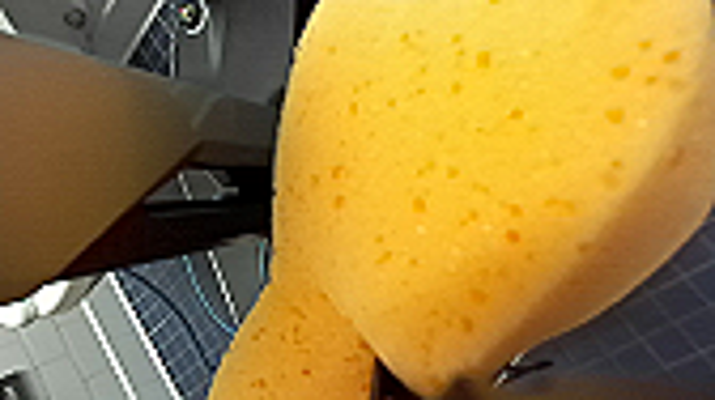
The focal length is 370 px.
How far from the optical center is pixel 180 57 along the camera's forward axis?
1.847 feet

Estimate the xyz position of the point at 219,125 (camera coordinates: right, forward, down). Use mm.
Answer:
(-56, 164, -34)

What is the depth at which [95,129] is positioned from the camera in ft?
0.391

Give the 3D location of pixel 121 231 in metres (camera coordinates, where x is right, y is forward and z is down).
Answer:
(-0.088, 0.143, 0.011)

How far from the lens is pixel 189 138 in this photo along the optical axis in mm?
150

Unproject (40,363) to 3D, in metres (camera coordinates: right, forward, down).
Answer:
(-0.712, 0.855, 0.373)

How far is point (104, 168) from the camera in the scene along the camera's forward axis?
125 mm

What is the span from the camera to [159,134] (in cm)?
13.9

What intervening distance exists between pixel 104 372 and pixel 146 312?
0.525 ft

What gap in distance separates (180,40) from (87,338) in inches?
31.49

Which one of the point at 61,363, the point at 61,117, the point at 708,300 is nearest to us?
the point at 61,117

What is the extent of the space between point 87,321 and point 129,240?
102.7 cm

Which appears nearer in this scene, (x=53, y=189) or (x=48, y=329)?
(x=53, y=189)

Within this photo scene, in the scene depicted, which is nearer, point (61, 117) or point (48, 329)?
point (61, 117)

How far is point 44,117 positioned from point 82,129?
0.033 feet

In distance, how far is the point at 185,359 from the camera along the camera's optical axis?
938 millimetres

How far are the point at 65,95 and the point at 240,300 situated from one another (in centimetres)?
43.8

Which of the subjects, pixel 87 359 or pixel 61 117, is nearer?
pixel 61 117

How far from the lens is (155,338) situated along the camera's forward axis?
0.981 m

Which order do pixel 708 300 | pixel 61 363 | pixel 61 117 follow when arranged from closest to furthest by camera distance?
pixel 61 117 → pixel 708 300 → pixel 61 363

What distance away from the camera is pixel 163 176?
0.145m

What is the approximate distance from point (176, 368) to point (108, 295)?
0.882ft

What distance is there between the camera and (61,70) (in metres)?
0.111
